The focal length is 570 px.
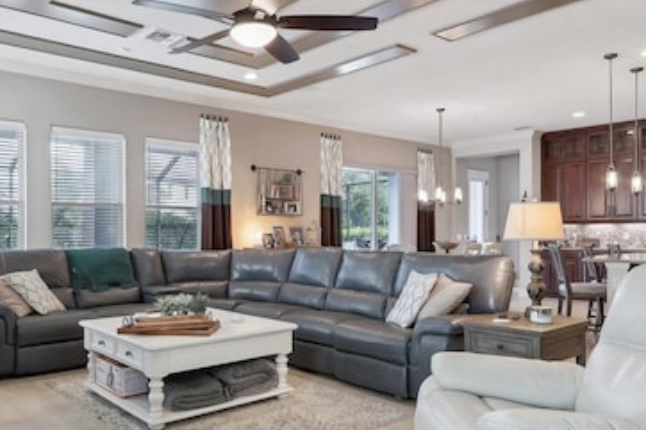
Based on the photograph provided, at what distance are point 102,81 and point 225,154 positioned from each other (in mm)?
1728

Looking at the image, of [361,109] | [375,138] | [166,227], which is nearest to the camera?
[166,227]

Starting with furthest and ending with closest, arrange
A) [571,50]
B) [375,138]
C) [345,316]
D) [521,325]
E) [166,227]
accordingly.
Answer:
[375,138] > [166,227] > [571,50] > [345,316] > [521,325]

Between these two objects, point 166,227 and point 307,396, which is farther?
point 166,227

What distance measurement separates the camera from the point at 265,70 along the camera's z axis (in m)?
6.33

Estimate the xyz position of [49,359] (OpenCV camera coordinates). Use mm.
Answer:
(-2198, 1156, 4269)

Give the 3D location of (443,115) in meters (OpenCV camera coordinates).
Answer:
(1.68, -1.39, 8.38)

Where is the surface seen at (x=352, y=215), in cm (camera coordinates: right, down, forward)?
(46, 2, 945)

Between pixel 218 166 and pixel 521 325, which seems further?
pixel 218 166

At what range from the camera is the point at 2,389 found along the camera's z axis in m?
3.86

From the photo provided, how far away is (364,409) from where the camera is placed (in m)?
3.61

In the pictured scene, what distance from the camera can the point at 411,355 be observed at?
3824 mm

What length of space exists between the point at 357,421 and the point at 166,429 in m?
1.14

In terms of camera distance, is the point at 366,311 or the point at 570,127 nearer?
the point at 366,311

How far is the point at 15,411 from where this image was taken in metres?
3.39

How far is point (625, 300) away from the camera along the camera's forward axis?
215 centimetres

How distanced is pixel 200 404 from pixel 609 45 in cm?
482

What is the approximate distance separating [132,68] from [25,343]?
10.2 ft

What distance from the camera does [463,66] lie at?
6100 mm

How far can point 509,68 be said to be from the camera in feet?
20.4

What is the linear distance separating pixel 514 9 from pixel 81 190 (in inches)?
180

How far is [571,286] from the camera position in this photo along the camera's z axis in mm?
6372

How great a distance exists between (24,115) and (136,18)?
6.08 ft
